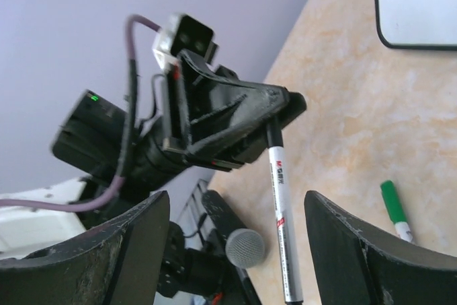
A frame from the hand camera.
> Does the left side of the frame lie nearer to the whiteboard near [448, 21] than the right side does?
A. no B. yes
A. no
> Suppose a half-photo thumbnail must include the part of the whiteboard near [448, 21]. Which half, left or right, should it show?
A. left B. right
B. right
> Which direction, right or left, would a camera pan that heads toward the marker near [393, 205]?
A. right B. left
A. right
